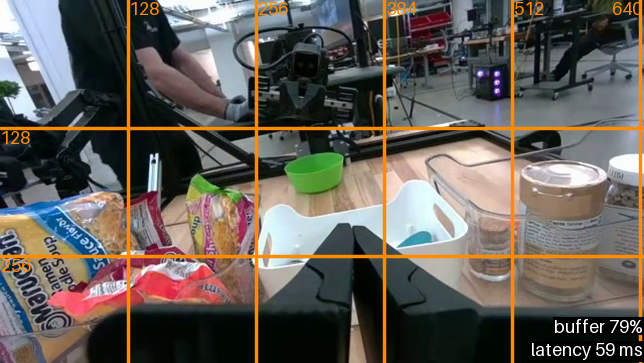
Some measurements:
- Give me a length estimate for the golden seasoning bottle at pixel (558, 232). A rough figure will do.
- 12 cm.
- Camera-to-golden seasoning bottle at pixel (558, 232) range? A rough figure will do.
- 26 cm.
